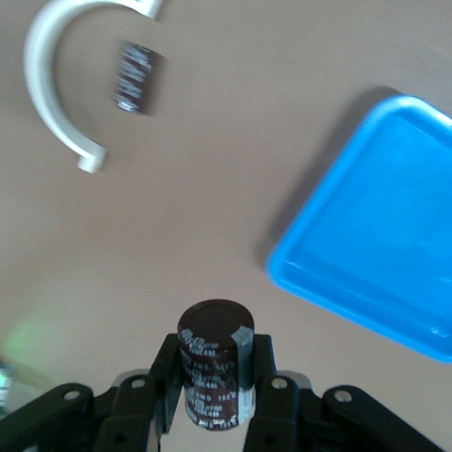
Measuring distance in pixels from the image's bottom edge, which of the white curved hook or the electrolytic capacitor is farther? the white curved hook
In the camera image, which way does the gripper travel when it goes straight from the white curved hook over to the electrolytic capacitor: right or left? right
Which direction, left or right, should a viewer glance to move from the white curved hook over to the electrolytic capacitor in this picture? right
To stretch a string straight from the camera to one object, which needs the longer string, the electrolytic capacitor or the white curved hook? the white curved hook
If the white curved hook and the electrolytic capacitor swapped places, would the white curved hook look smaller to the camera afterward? no
